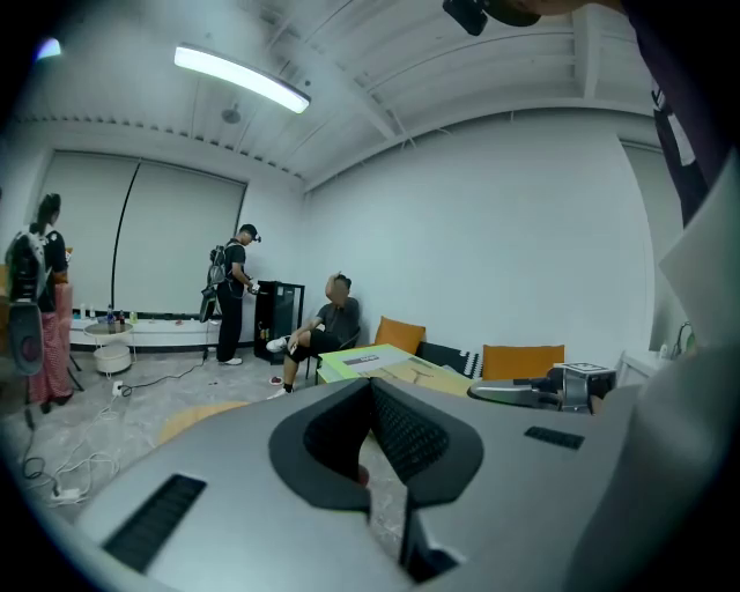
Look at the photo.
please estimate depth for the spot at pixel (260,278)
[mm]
2546
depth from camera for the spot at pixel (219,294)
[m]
1.658
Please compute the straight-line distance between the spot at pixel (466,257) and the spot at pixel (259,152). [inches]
124.9
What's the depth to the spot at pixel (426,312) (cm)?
149.2
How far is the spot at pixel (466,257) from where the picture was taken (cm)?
129.7
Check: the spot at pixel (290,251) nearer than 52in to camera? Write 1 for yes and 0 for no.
0
